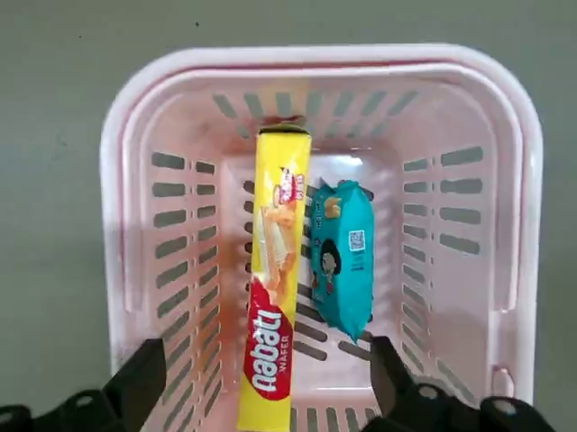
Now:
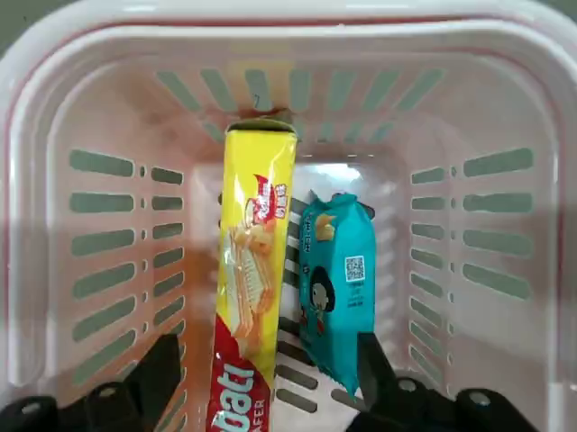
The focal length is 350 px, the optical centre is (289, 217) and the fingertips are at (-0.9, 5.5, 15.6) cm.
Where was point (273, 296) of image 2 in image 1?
[294, 259]
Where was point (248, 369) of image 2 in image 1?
[276, 312]
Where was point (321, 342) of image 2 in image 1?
[330, 299]
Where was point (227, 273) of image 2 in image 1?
[260, 241]
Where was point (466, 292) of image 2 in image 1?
[442, 256]
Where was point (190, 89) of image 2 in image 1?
[233, 105]
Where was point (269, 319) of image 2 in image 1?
[291, 276]
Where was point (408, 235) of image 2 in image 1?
[401, 213]
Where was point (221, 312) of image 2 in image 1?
[255, 271]
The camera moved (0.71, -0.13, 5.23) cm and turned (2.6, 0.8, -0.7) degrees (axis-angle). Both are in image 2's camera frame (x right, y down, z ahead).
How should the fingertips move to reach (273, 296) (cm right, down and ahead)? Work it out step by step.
Match in image 1: (294, 259)
Lens distortion: small
With the camera's turn undone = (294, 259) rotated by (-2.6, -0.8, 0.7) degrees = (289, 275)
Disparity in y = 275 − 296 = -21 px
Pixels from centre = 275 − 217 = 58 px
Depth = (focal length × move down − pixels from centre × move ahead) / disparity = (350 × (-0.13) − 58 × 5.23) / (-21) = (-45.5 − 303.34) / (-21) = -348.84 / (-21) = 16.6 cm
Right of the camera = (x − centre x) × depth / focal length = (273 − 289) × 16.6 / 350 = -0.8 cm
Down from the camera = (y − centre y) × depth / focal length = (296 − 217) × 16.6 / 350 = 3.7 cm
From the fingertips = (right, down, depth) − fingertips = (-0.8, 3.7, 16.6) − (-0.9, 5.5, 15.6) = (0.1, -1.8, 1.0) cm
Between the fingers? maybe
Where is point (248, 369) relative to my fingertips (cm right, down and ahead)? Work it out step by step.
Match in image 1: (276, 312)
Lens distortion: small
With the camera's turn undone = (276, 312) rotated by (-2.6, -0.8, 0.7) degrees = (270, 329)
Disparity in y = 329 − 369 = -40 px
Pixels from centre = 329 − 217 = 112 px
Depth = (focal length × move down − pixels from centre × move ahead) / disparity = (350 × (-0.13) − 112 × 5.23) / (-40) = (-45.5 − 585.76) / (-40) = -631.26 / (-40) = 15.8 cm
Right of the camera = (x − centre x) × depth / focal length = (248 − 289) × 15.8 / 350 = -1.9 cm
Down from the camera = (y − centre y) × depth / focal length = (369 − 217) × 15.8 / 350 = 6.9 cm
From the fingertips = (right, down, depth) − fingertips = (-1.9, 6.9, 15.8) − (-0.9, 5.5, 15.6) = (-1.0, 1.4, 0.2) cm
Between the fingers? maybe
